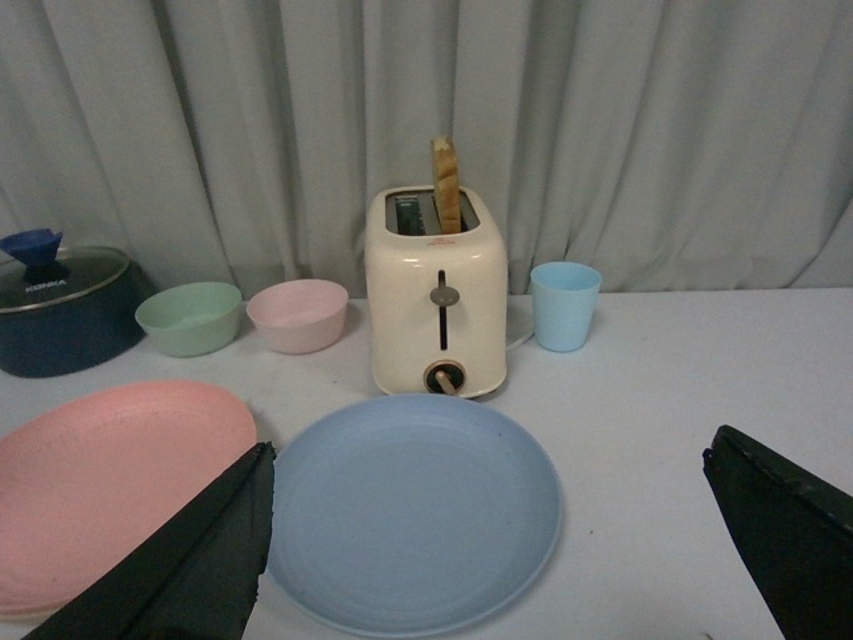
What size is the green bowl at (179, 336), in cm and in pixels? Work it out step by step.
Real size ≈ 11.5 cm
Opposite edges: (136, 320), (239, 320)
Size in pixels = 239 - 136 = 103 px
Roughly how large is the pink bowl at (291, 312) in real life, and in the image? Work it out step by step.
Real size ≈ 11.2 cm
Opposite edges: (249, 316), (344, 316)
Size in pixels = 344 - 249 = 95 px
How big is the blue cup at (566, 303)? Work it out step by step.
Real size ≈ 10.7 cm
Opposite edges: (566, 262), (566, 351)
Size in pixels = 351 - 262 = 89 px
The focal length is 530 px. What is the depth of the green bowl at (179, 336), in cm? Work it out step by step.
Distance from the camera = focal length · real size / size in pixels = 530 · 11.5 / 103 = 59.2 cm
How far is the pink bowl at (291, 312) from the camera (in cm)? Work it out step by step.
Distance from the camera = focal length · real size / size in pixels = 530 · 11.2 / 95 = 62.5 cm
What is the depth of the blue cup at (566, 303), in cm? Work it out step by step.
Distance from the camera = focal length · real size / size in pixels = 530 · 10.7 / 89 = 63.7 cm
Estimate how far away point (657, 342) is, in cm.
61.6
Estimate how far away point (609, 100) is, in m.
0.565
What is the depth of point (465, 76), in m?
0.551
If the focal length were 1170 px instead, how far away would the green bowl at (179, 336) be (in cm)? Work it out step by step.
Distance from the camera = focal length · real size / size in pixels = 1170 · 11.5 / 103 = 130.6 cm
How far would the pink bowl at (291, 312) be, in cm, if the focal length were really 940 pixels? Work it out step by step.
Distance from the camera = focal length · real size / size in pixels = 940 · 11.2 / 95 = 110.8 cm
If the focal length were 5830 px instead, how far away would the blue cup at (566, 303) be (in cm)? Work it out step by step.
Distance from the camera = focal length · real size / size in pixels = 5830 · 10.7 / 89 = 700.9 cm
